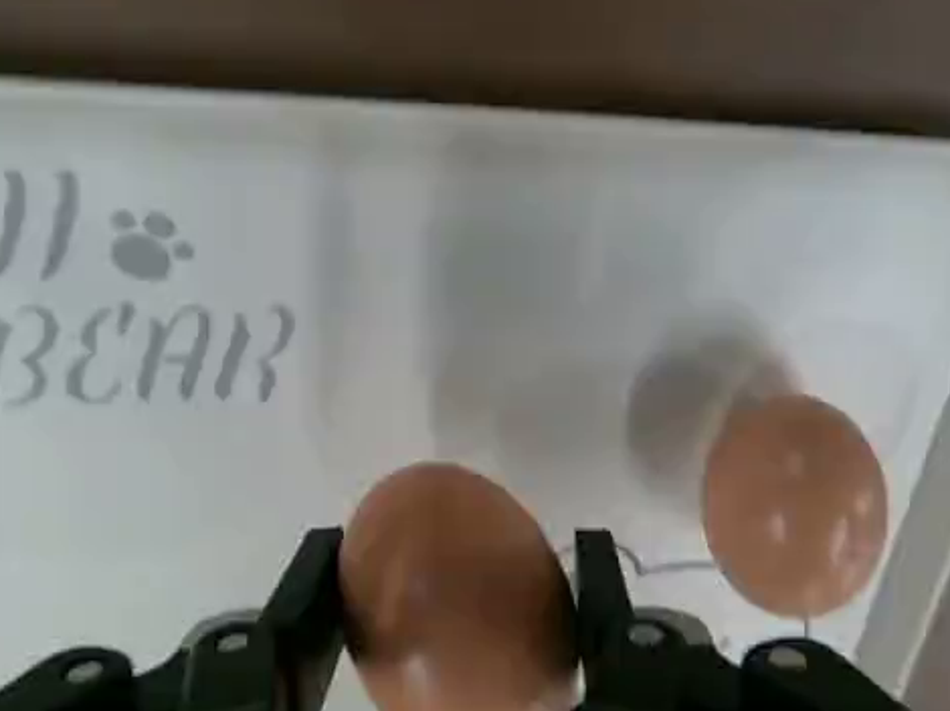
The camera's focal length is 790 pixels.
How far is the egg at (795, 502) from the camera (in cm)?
18.4
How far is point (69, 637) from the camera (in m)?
0.195
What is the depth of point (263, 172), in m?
0.160
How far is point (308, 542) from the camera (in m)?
0.141
